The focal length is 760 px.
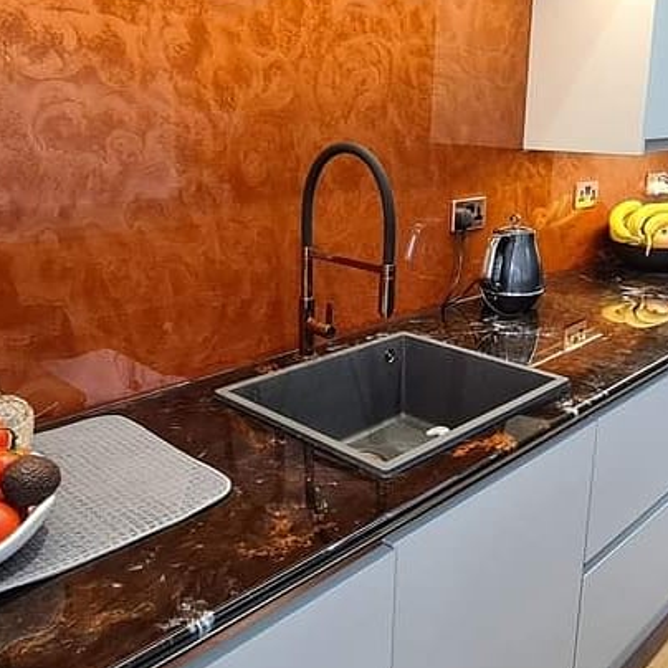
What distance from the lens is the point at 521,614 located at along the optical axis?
55.5 inches

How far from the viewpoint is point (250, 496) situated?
3.62 ft

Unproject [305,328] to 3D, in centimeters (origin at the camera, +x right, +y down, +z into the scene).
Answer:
(-6, -1, 159)

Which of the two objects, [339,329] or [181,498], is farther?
[339,329]

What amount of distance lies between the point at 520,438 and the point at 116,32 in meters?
0.97

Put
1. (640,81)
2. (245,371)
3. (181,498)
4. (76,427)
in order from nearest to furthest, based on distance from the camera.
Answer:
(181,498) < (76,427) < (245,371) < (640,81)

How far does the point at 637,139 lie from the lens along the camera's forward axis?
1.96 metres

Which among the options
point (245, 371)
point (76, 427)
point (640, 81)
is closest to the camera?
point (76, 427)

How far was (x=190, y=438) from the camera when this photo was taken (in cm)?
128

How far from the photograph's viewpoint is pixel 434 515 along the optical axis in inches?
44.9

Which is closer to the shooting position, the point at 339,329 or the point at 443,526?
the point at 443,526

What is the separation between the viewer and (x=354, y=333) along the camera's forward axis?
183 centimetres

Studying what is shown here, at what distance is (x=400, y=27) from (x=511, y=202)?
681mm

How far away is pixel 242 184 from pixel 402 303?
620 mm

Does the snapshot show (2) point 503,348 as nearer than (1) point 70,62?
No

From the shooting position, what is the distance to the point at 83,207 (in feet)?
4.24

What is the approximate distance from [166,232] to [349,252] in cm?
52

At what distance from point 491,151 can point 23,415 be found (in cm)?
147

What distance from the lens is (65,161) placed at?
4.10ft

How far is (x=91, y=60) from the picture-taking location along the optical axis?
124 centimetres

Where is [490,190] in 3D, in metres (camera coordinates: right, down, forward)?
(0.44, -0.41, 2.12)

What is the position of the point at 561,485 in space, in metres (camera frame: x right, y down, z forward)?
(0.42, 0.28, 1.41)

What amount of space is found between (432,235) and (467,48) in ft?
1.63
